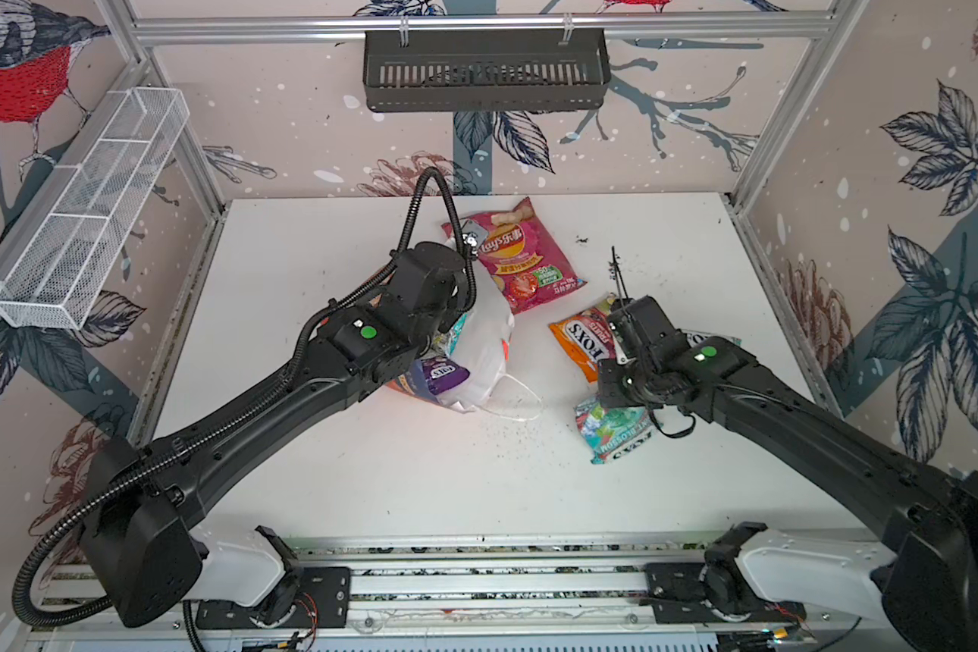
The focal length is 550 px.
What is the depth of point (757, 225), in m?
1.241
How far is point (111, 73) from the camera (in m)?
0.941
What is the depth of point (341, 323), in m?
0.555
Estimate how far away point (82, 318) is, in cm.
68.0
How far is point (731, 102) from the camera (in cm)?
109.0
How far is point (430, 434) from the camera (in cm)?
90.2
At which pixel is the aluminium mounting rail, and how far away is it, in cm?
(507, 577), 77.9 cm
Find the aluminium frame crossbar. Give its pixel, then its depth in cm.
(142, 32), 94.2 cm
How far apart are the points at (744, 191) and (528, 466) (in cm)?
79.4
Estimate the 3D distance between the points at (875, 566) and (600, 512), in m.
0.392
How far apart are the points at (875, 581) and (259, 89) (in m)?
1.115
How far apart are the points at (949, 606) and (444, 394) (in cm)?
58.6
